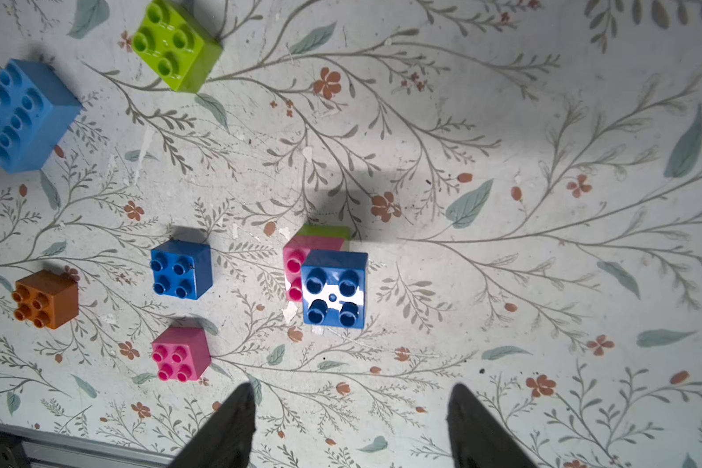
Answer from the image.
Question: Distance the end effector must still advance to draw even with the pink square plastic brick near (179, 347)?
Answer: Roughly 9.9 centimeters ahead of the tips.

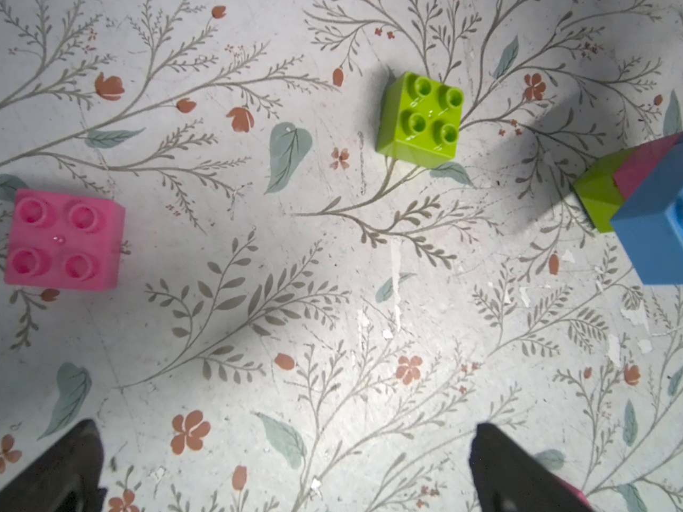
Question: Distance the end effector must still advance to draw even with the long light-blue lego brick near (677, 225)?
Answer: Roughly 6.0 centimeters ahead of the tips.

